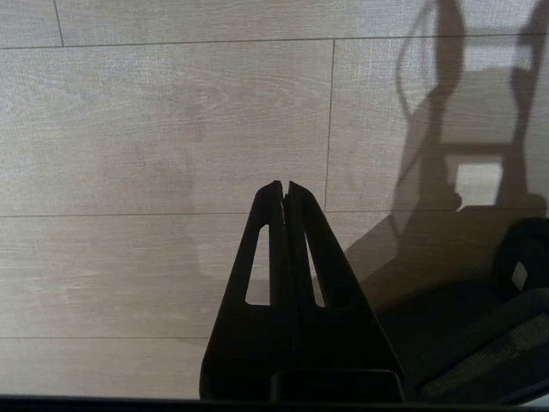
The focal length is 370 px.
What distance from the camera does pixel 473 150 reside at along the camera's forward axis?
445 mm

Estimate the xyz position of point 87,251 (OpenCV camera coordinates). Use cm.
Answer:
(-25.0, 6.0, 48.0)

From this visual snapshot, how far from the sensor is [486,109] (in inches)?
16.82

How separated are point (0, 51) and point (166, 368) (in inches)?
18.48

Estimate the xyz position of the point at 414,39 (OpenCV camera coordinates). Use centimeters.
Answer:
(14.5, -17.3, 39.7)

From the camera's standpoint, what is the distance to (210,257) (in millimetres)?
488

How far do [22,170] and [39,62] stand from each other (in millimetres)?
133

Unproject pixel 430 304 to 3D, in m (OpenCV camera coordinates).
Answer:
(0.203, 0.128, 0.497)

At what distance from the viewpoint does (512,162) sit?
0.45 meters

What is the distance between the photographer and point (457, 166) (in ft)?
1.48

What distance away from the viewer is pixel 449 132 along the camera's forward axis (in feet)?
1.43

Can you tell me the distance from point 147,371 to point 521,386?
1.596 feet

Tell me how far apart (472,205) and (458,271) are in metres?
0.09

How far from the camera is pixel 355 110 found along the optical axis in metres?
0.42

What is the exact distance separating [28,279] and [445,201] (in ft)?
1.85

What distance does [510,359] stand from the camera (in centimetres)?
28.9

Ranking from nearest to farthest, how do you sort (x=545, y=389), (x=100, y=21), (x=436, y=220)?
(x=545, y=389)
(x=100, y=21)
(x=436, y=220)

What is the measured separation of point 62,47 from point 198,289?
33.2 cm

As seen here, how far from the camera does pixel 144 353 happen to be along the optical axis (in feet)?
1.79

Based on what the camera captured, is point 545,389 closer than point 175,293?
Yes

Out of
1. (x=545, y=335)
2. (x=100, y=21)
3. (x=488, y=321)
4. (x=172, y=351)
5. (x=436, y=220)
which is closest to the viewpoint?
(x=545, y=335)

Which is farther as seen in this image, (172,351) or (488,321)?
(172,351)

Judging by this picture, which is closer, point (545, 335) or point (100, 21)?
point (545, 335)
